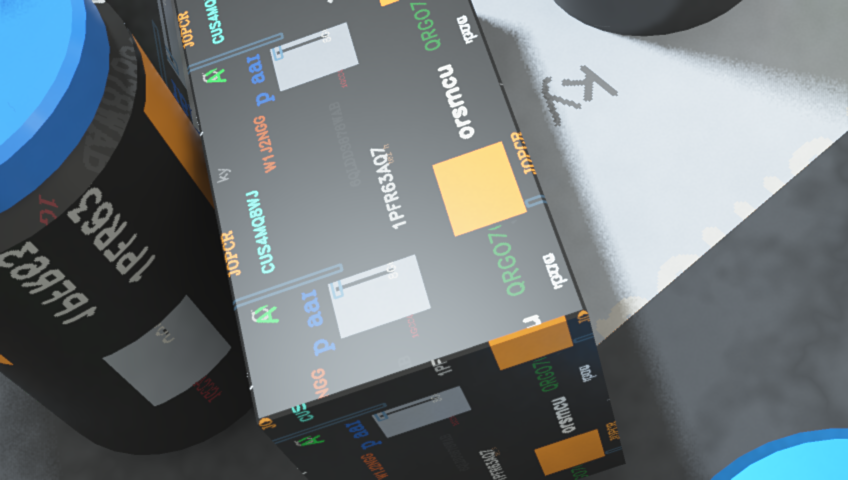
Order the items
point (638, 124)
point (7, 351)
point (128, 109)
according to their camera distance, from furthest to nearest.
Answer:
1. point (638, 124)
2. point (7, 351)
3. point (128, 109)

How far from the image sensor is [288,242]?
0.27 meters

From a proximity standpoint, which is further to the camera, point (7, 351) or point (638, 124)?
point (638, 124)

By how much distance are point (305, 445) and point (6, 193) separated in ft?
0.26

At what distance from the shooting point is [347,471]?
0.28m

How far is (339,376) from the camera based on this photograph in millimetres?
250

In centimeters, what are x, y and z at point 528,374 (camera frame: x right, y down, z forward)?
(2.2, 2.8, 26.2)

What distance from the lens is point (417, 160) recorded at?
27.2 centimetres

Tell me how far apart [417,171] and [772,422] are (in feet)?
0.39

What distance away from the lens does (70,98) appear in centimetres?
24.7

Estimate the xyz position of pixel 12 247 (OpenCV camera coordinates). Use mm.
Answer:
(-83, 2, 252)

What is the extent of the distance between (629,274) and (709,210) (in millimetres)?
30

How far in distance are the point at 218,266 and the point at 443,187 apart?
7.1 cm

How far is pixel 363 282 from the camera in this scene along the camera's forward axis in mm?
260

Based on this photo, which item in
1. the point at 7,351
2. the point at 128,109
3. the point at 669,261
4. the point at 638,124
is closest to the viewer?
the point at 128,109

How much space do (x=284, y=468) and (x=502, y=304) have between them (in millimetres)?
119

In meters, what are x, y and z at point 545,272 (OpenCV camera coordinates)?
(0.024, 0.007, 0.251)

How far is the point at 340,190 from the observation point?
0.27 meters

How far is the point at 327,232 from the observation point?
10.54 inches

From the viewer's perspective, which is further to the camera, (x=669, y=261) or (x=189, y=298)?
(x=669, y=261)

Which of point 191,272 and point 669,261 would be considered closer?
point 191,272

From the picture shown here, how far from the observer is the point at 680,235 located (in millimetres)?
351

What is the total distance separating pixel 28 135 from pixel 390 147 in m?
0.08
